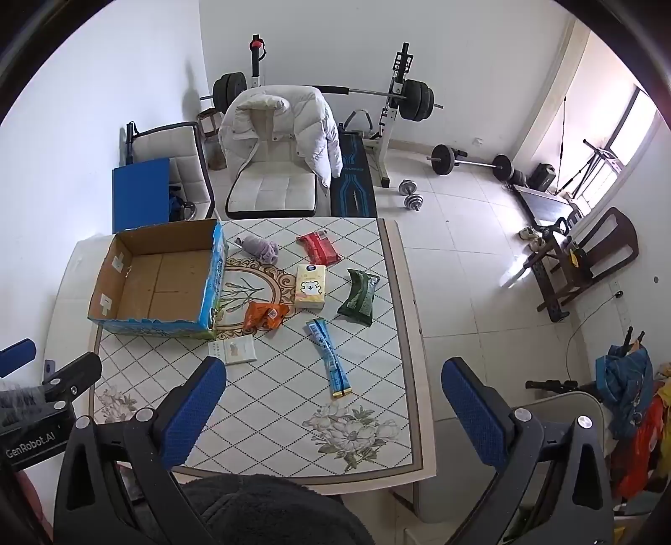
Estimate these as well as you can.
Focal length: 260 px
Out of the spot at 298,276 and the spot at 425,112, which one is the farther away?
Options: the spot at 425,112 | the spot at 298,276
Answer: the spot at 425,112
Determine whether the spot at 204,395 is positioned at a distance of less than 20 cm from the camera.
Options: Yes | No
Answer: Yes
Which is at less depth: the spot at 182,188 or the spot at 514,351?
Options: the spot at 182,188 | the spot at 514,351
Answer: the spot at 182,188
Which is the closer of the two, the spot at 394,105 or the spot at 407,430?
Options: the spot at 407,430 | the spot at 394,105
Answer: the spot at 407,430
